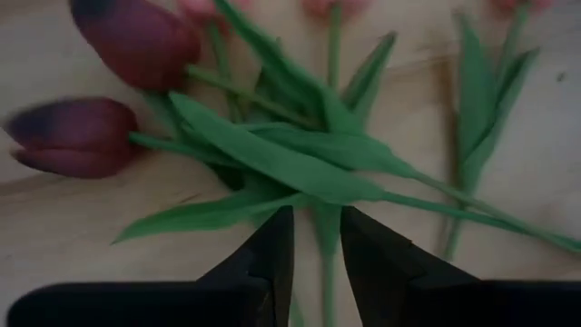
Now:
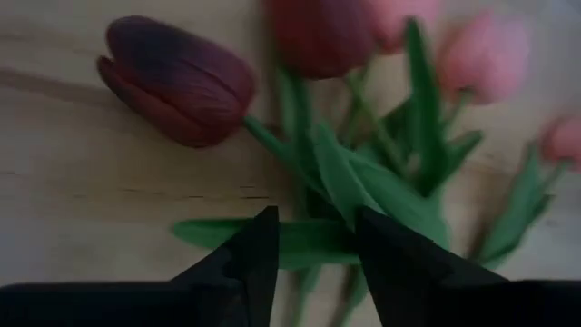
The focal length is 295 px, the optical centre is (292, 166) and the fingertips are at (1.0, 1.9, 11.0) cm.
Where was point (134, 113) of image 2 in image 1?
[59, 175]
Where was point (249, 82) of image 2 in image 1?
[121, 111]
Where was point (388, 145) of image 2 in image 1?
[269, 107]
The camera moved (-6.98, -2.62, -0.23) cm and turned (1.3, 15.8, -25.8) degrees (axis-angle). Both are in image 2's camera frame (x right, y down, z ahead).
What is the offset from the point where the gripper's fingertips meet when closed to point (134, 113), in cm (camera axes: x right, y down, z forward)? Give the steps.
In image 1: (59, 175)
Lens distortion: small
Corrected for the turn = (59, 175) rotated by (-1.3, -15.8, 25.8) degrees = (-84, 28)
Parallax in x = -84 − 134 = -218 px
Pixels from centre = -84 − 292 = -376 px
Depth = (focal length × move right − pixels from centre × move ahead) ÷ parallax = (295 × (-6.98) − (-376) × (-0.23)) ÷ (-218) = (-2059.1 − 86.48) ÷ (-218) = -2145.58 ÷ (-218) = 9.8 cm
Right of the camera = (x − centre x) × depth ÷ focal length = (134 − 292) × 9.8 ÷ 295 = -5.2 cm
Down from the camera = (y − centre y) × depth ÷ focal length = (113 − 166) × 9.8 ÷ 295 = -1.8 cm
Offset = (right, down, depth) − fingertips = (-5.2, -1.8, 9.8) − (1.0, 1.9, 11.0) = (-6.2, -3.7, -1.2) cm
If I closed now, would that point be between the fingertips? no
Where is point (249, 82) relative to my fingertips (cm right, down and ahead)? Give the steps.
In image 1: (121, 111)
Lens distortion: small
Corrected for the turn = (121, 111) rotated by (-1.3, -15.8, 25.8) degrees = (47, 3)
Parallax in x = 47 − 249 = -202 px
Pixels from centre = 47 − 292 = -245 px
Depth = (focal length × move right − pixels from centre × move ahead) ÷ parallax = (295 × (-6.98) − (-245) × (-0.23)) ÷ (-202) = (-2059.1 − 56.35) ÷ (-202) = -2115.45 ÷ (-202) = 10.5 cm
Right of the camera = (x − centre x) × depth ÷ focal length = (249 − 292) × 10.5 ÷ 295 = -1.5 cm
Down from the camera = (y − centre y) × depth ÷ focal length = (82 − 166) × 10.5 ÷ 295 = -3.0 cm
Offset = (right, down, depth) − fingertips = (-1.5, -3.0, 10.5) − (1.0, 1.9, 11.0) = (-2.5, -4.9, -0.5) cm
If I closed now, would that point be between the fingertips? no
